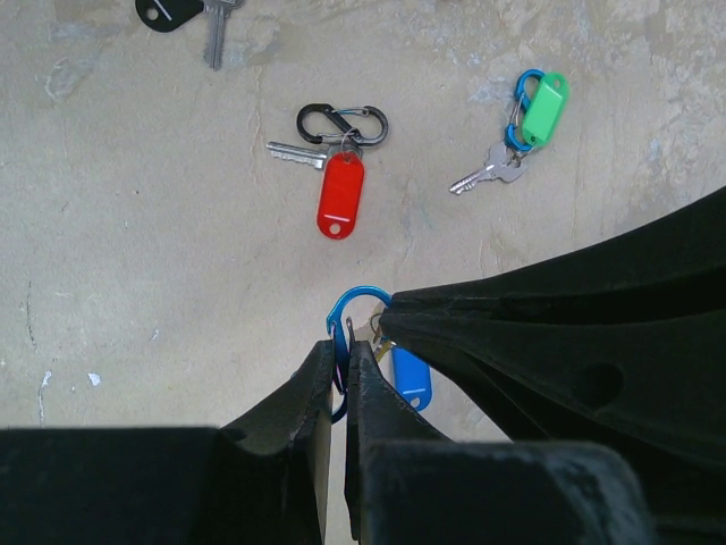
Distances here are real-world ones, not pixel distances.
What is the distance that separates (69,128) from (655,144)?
1.180 ft

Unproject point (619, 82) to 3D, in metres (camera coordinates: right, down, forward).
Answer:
(0.169, -0.130, 0.294)

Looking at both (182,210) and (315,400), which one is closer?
(315,400)

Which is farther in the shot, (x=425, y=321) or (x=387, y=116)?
(x=387, y=116)

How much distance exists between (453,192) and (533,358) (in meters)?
0.195

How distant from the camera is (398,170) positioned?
0.260 meters

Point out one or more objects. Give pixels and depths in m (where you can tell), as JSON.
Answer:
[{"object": "black carabiner", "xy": [343, 120], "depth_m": 0.244}, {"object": "blue tag", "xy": [411, 380], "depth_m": 0.261}, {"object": "red-tagged key", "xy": [342, 196], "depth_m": 0.249}, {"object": "blue carabiner", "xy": [354, 304]}, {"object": "green-tagged key", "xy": [545, 108], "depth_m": 0.271}]

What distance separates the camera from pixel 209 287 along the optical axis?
238mm

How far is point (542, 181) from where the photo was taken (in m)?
0.284

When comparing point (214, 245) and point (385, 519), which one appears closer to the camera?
point (385, 519)

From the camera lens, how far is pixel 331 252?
0.832ft

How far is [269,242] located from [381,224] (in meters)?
0.065

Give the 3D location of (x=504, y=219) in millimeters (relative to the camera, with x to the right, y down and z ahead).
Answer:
(86, -36, 279)

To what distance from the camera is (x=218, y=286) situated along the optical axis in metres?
0.239

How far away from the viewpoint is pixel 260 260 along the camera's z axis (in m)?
0.244

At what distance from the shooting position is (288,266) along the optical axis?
24.8 cm

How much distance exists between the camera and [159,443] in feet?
0.106
